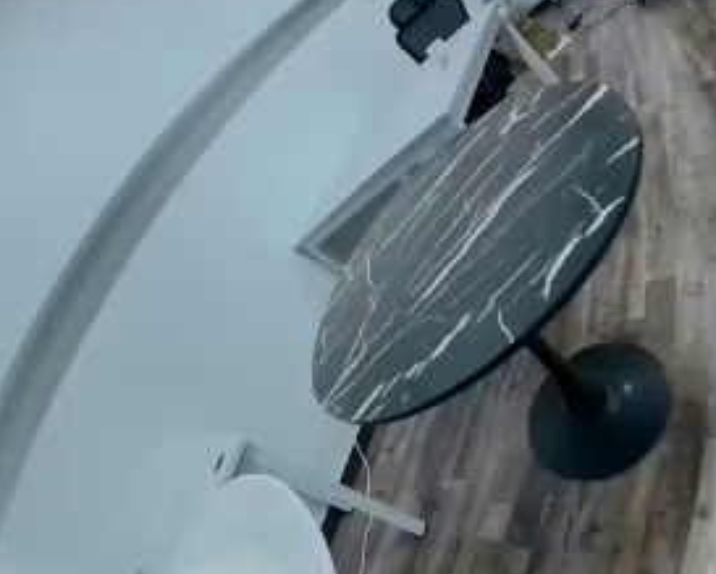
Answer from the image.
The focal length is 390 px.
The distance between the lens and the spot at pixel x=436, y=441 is 1.44 metres.
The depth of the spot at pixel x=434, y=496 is 1.27 metres.
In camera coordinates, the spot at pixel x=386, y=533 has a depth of 1.32 metres.
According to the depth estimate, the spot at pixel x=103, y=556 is 1.07 metres from the camera.
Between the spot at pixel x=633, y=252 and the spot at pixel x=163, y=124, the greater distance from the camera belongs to the spot at pixel x=163, y=124.
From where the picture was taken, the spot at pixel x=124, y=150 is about 1.56 metres away.
